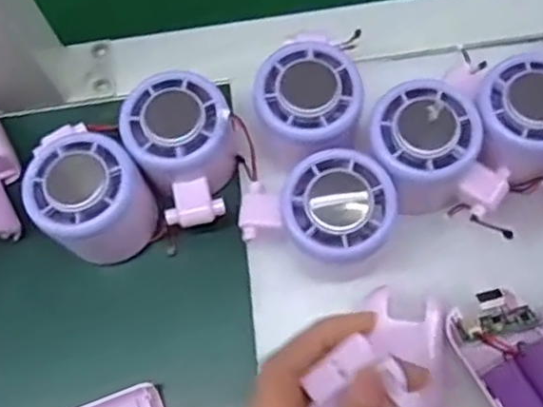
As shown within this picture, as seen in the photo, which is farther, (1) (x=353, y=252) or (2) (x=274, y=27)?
(2) (x=274, y=27)

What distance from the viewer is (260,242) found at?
0.371 meters

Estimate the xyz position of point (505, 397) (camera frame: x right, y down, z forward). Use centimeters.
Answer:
(11.4, 9.5, 32.4)

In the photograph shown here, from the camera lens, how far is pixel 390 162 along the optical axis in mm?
328

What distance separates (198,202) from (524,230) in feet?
0.583

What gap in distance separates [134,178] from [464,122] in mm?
168

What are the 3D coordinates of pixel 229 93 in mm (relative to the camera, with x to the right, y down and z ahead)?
(-24, -65, 403)

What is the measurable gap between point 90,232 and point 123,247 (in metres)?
0.027

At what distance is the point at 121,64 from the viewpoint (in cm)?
42.0

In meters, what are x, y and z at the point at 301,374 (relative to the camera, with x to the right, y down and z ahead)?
(0.012, 0.066, 0.260)

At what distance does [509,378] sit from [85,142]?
243 mm

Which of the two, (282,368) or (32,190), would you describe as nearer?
(282,368)

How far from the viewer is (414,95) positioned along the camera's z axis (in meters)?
0.339

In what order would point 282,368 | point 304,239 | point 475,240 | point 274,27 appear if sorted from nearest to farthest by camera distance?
point 282,368 < point 304,239 < point 475,240 < point 274,27

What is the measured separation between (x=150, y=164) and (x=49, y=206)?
53 mm

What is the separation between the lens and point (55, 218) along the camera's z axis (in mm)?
338

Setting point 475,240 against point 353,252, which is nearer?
point 353,252

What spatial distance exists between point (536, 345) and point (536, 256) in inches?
2.16

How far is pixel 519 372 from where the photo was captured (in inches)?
12.81

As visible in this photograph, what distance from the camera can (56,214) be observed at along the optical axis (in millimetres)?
339

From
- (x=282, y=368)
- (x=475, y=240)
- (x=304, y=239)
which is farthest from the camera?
(x=475, y=240)

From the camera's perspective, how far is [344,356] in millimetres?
263

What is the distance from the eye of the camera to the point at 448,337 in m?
0.339
